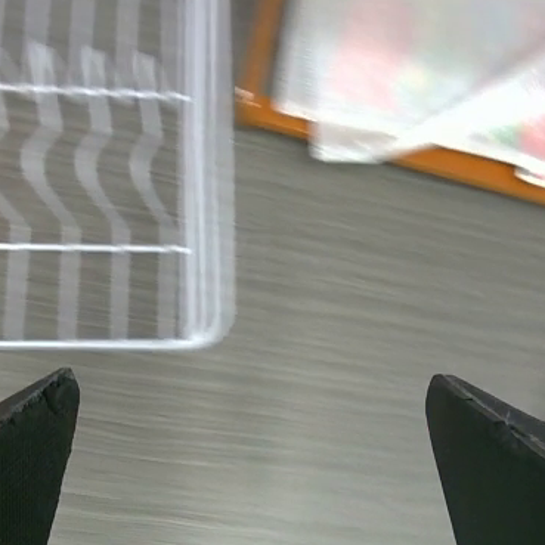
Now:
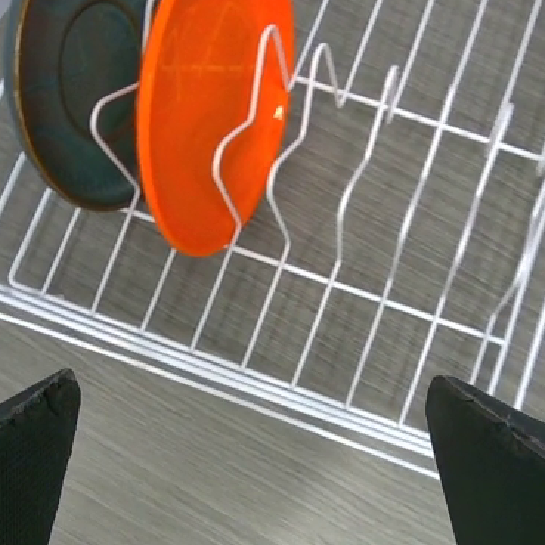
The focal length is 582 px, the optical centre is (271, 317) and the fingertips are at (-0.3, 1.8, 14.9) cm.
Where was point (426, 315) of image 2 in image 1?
[113, 248]
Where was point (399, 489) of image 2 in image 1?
[120, 400]
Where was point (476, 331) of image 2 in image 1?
[158, 247]
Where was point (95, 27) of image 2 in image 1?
out of view
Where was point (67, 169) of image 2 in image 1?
out of view
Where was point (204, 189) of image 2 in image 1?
out of view
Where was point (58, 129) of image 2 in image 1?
out of view
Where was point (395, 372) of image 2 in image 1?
[106, 307]
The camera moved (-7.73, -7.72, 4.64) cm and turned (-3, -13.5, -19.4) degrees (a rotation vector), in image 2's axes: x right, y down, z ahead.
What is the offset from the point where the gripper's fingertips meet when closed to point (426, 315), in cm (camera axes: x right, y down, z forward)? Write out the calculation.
Match in image 1: (113, 248)
Lens distortion: small
Without the rotation = (113, 248) rotated by (3, 13.5, 19.4) degrees = (287, 195)
Parallax in x = 287 − 426 = -139 px
Pixels from centre = 287 − 271 = 16 px
Depth = (focal length × move right − pixels from centre × move ahead) / parallax = (582 × (-7.73) − 16 × 4.64) / (-139) = (-4498.86 − 74.24) / (-139) = -4573.1 / (-139) = 32.9 cm
Right of the camera = (x − centre x) × depth / focal length = (426 − 271) × 32.9 / 582 = 8.8 cm
Down from the camera = (y − centre y) × depth / focal length = (315 − 317) × 32.9 / 582 = -0.1 cm
Offset = (right, down, depth) − fingertips = (8.8, -0.1, 32.9) − (-0.3, 1.8, 14.9) = (9.1, -1.9, 18.0) cm
Is that point where the fingertips would close? no
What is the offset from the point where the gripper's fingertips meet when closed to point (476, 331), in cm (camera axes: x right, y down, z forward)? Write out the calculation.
Match in image 1: (158, 247)
Lens distortion: small
Without the rotation = (158, 247) rotated by (3, 13.5, 19.4) degrees = (328, 207)
Parallax in x = 328 − 476 = -148 px
Pixels from centre = 328 − 271 = 57 px
Depth = (focal length × move right − pixels from centre × move ahead) / parallax = (582 × (-7.73) − 57 × 4.64) / (-148) = (-4498.86 − 264.48) / (-148) = -4763.34 / (-148) = 32.2 cm
Right of the camera = (x − centre x) × depth / focal length = (476 − 271) × 32.2 / 582 = 11.3 cm
Down from the camera = (y − centre y) × depth / focal length = (331 − 317) × 32.2 / 582 = 0.8 cm
Offset = (right, down, depth) − fingertips = (11.3, 0.8, 32.2) − (-0.3, 1.8, 14.9) = (11.6, -1.0, 17.3) cm
Is that point where the fingertips would close? no
